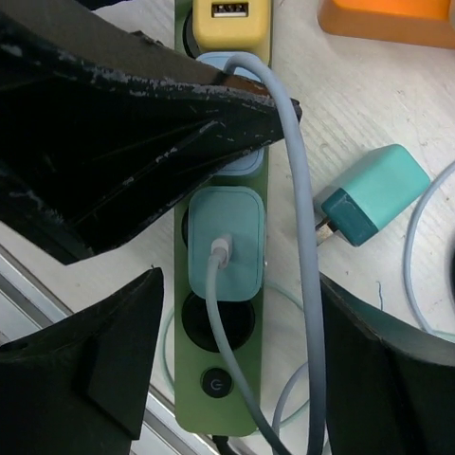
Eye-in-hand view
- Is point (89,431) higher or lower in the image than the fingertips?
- Point (89,431) is lower in the image.
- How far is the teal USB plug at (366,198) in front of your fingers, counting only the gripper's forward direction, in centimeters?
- That'd be 3.4 cm.
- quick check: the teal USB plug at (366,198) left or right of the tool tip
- Looks like right.
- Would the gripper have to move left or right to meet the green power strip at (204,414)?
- Going by the photo, left.
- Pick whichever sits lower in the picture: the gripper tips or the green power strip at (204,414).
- In the picture, the green power strip at (204,414) appears lower than the gripper tips.
